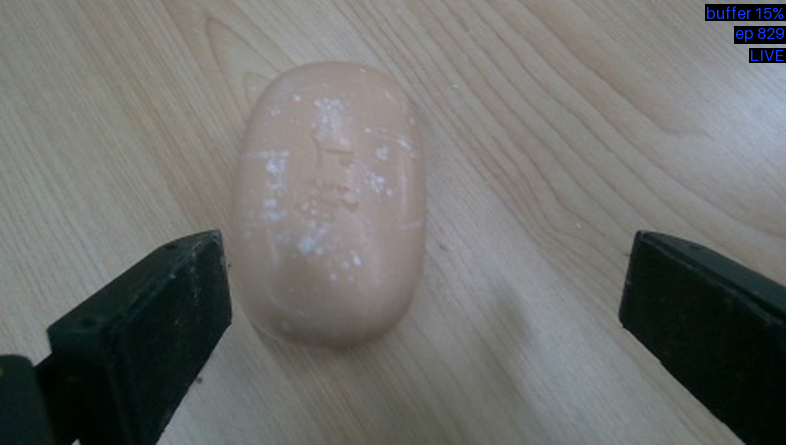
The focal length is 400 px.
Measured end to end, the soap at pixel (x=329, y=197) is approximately 87mm.
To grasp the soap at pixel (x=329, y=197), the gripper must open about 54mm.
